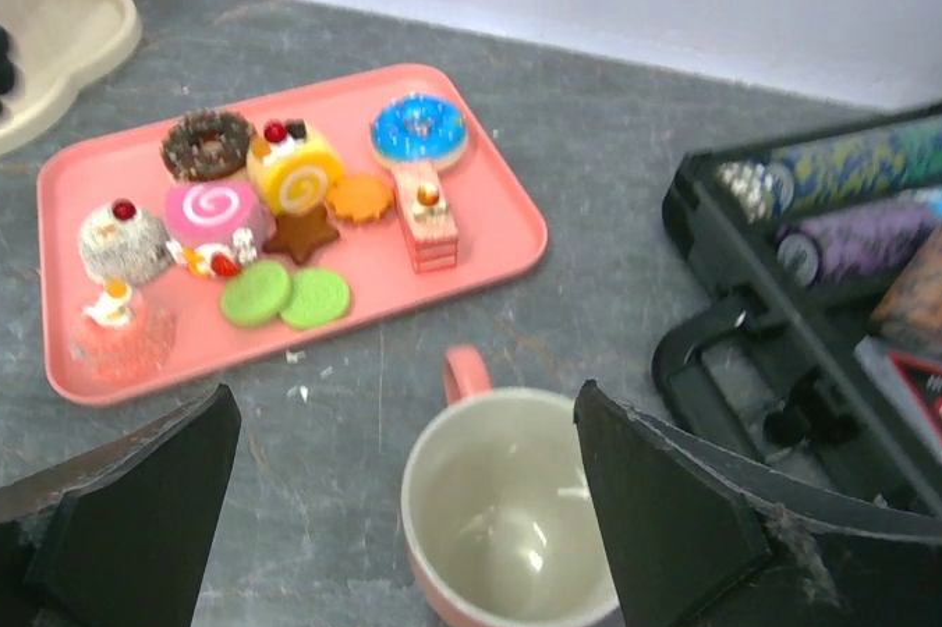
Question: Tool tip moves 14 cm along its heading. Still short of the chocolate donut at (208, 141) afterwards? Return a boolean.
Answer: True

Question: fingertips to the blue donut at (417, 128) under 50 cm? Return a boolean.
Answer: True

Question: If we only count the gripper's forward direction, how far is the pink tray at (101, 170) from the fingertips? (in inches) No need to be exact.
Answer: 11 in

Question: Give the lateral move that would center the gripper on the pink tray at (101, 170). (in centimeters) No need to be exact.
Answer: Left: 22 cm

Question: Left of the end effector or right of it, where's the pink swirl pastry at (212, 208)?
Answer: Left

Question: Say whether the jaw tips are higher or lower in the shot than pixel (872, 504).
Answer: Higher

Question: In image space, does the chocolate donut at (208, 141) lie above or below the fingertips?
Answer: Above

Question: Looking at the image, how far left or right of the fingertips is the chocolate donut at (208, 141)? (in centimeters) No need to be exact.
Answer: Left: 14 cm

